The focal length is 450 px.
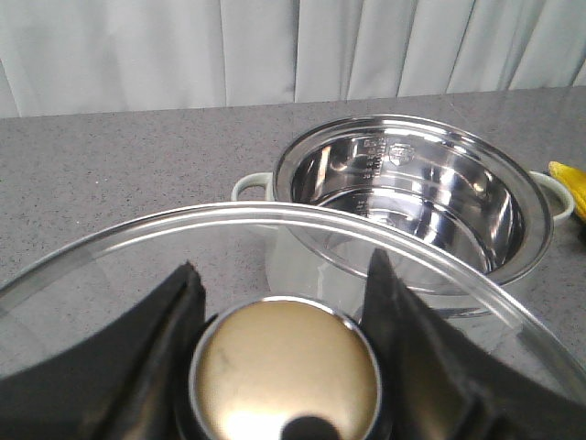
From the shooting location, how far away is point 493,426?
65mm

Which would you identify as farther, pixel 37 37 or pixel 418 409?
pixel 37 37

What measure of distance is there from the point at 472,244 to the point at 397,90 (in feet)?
1.47

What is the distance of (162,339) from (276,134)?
2.049ft

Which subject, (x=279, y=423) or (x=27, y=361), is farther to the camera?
(x=27, y=361)

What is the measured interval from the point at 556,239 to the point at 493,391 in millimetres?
550

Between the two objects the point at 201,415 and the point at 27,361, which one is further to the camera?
the point at 27,361

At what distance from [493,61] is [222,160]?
520 millimetres

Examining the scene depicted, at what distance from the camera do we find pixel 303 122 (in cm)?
72.6

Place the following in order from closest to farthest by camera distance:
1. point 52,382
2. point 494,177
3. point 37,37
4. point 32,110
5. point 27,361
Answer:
1. point 52,382
2. point 27,361
3. point 494,177
4. point 37,37
5. point 32,110

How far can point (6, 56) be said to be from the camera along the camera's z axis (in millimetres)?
628

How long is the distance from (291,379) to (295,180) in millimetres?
327

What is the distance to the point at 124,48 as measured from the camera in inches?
26.01

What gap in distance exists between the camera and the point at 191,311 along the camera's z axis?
10.5 centimetres

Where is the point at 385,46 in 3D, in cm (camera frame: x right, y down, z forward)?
(15.2, -25.3, 74.5)

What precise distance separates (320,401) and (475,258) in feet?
1.22

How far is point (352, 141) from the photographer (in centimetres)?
47.4

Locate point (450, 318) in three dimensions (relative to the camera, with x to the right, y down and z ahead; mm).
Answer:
(64, 48, 185)

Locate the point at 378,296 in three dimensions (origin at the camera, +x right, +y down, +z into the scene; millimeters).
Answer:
(22, 25, 114)

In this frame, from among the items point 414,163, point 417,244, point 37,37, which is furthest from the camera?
point 37,37

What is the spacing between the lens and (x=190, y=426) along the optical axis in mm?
86

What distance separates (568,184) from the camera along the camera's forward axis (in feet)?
1.91

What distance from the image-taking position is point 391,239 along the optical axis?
7.61 inches
